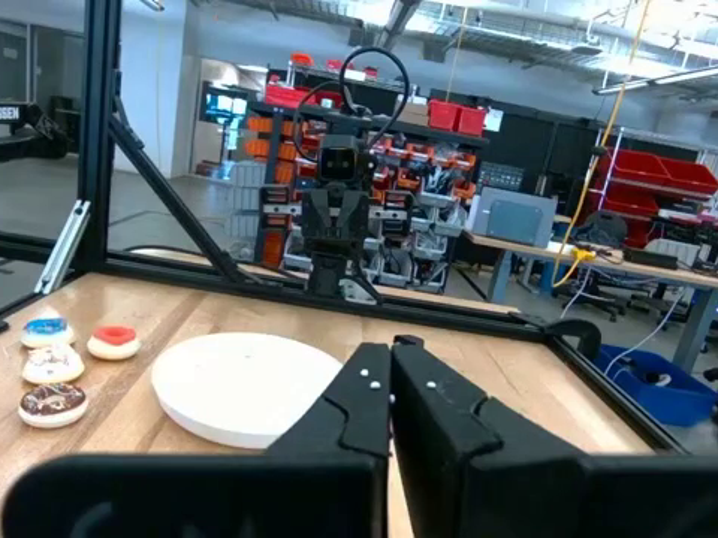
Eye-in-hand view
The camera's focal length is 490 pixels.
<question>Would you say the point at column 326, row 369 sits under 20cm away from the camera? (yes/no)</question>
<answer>No</answer>
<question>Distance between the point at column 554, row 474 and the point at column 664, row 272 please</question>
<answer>Roughly 289.5cm in a straight line.</answer>
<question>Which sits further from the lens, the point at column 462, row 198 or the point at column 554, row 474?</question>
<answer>Looks like the point at column 462, row 198.</answer>
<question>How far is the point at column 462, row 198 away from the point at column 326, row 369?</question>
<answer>approx 220.3cm</answer>
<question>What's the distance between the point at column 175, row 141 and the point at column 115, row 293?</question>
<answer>I'd say 473.2cm.</answer>
